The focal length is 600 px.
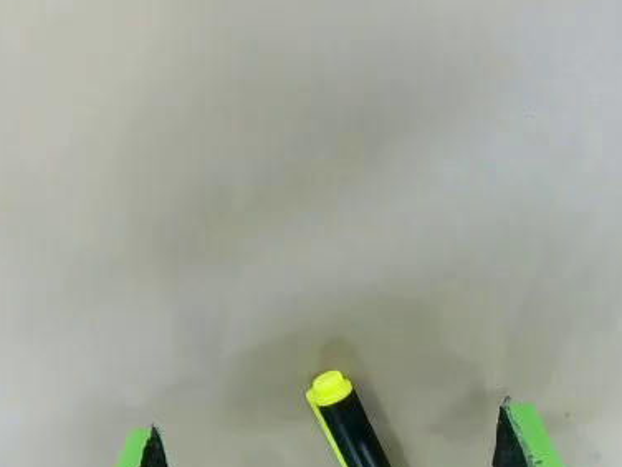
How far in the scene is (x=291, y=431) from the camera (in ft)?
0.536

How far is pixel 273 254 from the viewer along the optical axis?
6.12 inches

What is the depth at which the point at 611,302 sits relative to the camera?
144 mm

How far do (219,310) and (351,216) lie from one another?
44 millimetres

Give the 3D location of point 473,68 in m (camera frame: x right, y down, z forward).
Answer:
(0.040, -0.041, 0.140)

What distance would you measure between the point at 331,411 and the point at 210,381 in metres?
0.037

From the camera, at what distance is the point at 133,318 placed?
0.165m

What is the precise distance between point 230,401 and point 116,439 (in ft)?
0.140

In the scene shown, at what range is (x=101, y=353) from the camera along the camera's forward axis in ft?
0.554

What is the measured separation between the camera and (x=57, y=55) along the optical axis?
0.155 m

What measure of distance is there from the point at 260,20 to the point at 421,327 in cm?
8.9

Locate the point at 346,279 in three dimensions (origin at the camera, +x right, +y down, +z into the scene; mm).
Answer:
(9, 12, 154)

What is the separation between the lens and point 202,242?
6.22 inches

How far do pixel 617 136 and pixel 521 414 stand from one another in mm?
73

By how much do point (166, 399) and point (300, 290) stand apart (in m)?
0.053

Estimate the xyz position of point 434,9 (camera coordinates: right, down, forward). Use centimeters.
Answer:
(3.0, -5.5, 13.9)

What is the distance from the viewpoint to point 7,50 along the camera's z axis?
157 mm

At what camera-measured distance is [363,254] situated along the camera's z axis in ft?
0.499
